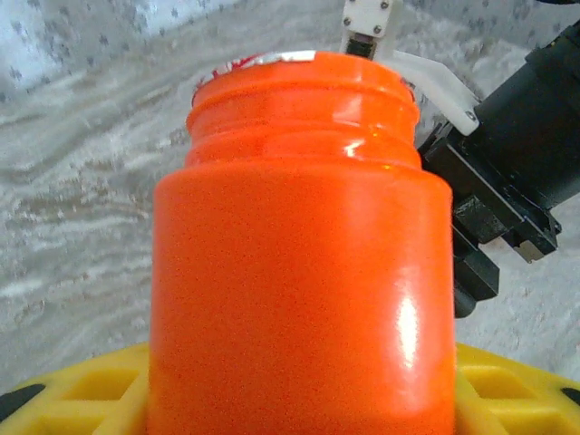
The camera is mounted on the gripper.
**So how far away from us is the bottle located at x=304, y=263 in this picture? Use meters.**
0.043 m

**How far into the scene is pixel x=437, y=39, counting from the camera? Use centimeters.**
53.5 cm

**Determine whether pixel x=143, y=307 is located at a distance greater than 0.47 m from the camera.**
no

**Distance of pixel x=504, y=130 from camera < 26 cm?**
yes

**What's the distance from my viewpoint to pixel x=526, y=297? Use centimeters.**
28.7 cm

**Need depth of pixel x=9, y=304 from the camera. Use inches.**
10.8 in

